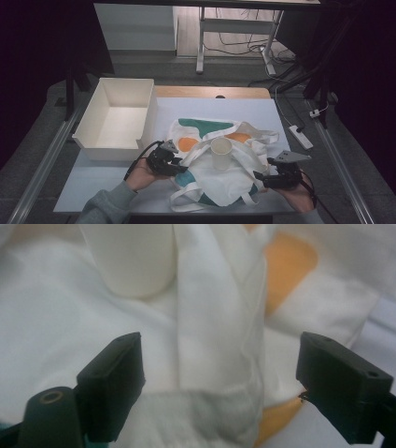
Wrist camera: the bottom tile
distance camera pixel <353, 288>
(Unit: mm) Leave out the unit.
170

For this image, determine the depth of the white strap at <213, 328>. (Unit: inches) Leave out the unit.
5.5

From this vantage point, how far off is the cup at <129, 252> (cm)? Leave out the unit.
15.8

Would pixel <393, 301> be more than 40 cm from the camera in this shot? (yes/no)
No

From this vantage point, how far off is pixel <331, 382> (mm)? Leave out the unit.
77

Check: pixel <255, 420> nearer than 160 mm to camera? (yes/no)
Yes

